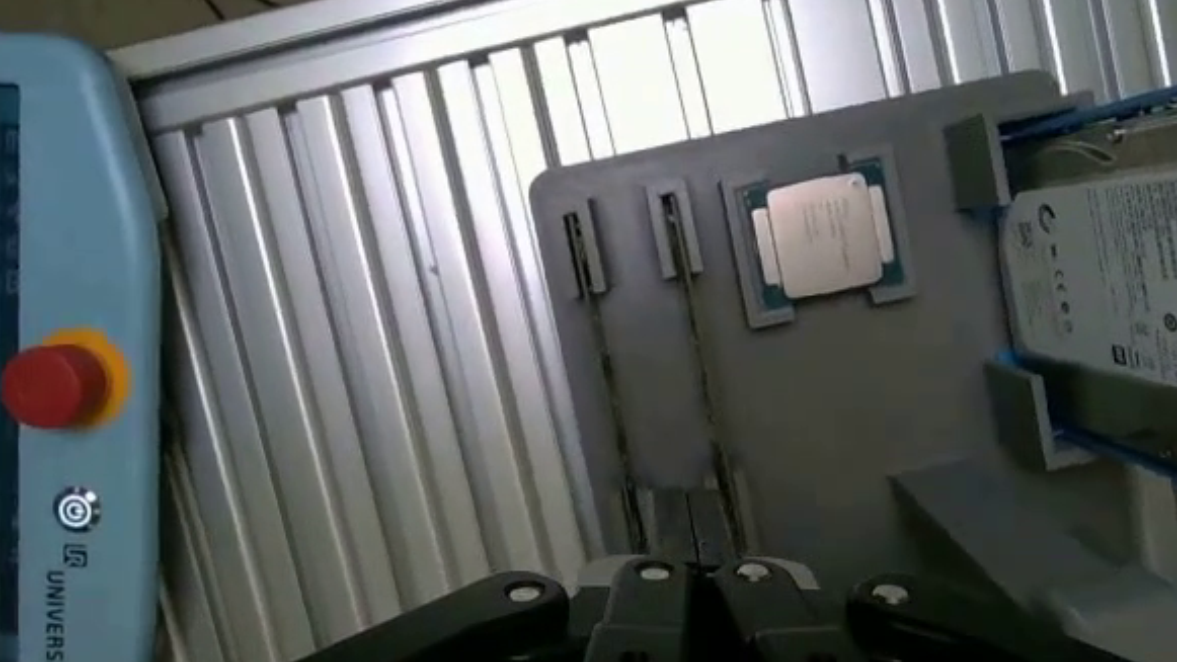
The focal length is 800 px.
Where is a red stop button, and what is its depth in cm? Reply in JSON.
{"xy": [51, 385], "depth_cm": 27.1}
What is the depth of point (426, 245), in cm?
32.4
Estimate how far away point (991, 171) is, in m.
0.27
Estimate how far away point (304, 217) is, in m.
0.33
